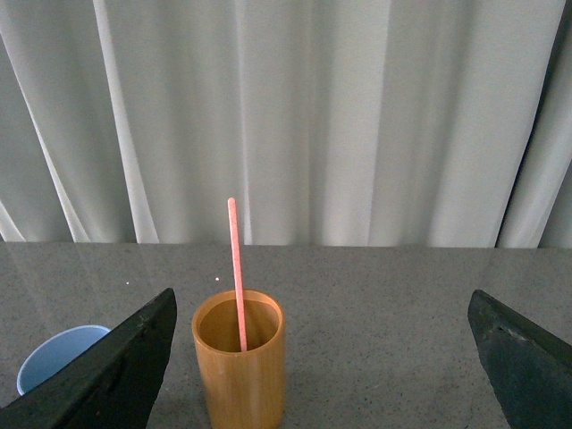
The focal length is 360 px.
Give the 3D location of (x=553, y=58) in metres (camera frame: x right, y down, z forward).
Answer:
(0.373, -0.225, 0.493)

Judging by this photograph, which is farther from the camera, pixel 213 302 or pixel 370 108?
pixel 370 108

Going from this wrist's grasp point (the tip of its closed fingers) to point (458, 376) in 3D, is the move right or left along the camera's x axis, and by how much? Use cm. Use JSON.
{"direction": "right", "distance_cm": 18.8}

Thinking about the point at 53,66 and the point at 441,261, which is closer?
the point at 53,66

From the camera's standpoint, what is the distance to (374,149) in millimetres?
537

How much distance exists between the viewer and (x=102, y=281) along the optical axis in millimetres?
559

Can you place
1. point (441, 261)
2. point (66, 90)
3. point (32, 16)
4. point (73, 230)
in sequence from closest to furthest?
point (32, 16)
point (66, 90)
point (441, 261)
point (73, 230)

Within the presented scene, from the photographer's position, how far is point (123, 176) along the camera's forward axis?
0.63m

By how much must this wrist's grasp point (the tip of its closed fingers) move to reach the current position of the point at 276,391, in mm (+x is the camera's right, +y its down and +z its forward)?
(-17, 134, 222)

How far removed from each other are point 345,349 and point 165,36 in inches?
18.89

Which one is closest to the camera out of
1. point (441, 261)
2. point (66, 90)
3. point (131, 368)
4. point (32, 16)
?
point (131, 368)

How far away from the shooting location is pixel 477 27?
0.47m

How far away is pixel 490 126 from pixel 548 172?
4.98 inches

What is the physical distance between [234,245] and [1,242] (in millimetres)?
586

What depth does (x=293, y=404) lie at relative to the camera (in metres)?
0.38

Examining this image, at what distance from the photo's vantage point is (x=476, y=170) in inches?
22.08

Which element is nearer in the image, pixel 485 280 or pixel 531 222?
pixel 485 280

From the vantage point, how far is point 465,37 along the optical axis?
18.62 inches

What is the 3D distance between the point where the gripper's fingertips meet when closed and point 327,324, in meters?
0.39

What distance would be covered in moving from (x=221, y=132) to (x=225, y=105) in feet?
0.15

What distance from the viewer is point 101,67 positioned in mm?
529

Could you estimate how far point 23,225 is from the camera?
648 millimetres

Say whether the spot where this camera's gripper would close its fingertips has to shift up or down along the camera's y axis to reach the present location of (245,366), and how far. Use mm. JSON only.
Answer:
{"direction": "down", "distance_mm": 95}

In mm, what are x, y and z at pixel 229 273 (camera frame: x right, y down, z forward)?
(-92, 88, 573)

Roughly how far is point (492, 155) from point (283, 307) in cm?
39.4

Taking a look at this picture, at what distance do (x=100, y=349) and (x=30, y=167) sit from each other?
675 millimetres

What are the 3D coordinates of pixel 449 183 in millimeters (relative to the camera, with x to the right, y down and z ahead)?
(265, -58, 579)
